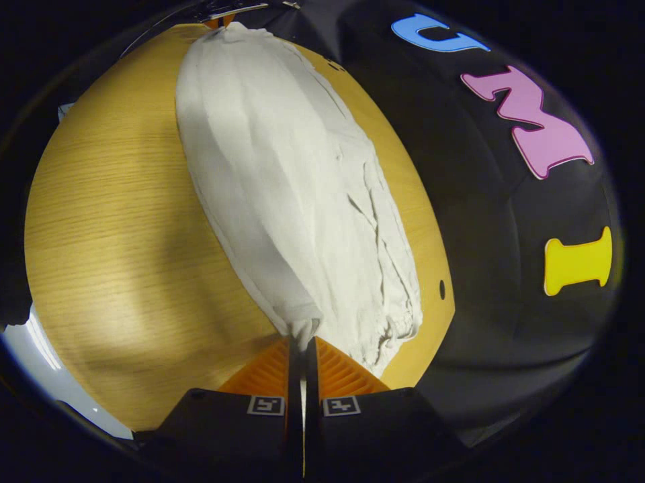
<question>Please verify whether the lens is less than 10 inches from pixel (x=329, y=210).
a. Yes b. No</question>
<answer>a</answer>
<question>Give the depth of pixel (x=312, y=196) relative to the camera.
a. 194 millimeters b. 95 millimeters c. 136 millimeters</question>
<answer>a</answer>
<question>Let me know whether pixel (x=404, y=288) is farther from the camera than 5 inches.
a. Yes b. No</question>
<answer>a</answer>
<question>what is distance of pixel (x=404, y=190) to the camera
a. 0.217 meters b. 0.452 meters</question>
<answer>b</answer>
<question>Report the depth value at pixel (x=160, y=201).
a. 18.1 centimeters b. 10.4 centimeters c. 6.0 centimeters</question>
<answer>b</answer>
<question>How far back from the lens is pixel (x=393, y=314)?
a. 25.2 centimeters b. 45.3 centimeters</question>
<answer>a</answer>
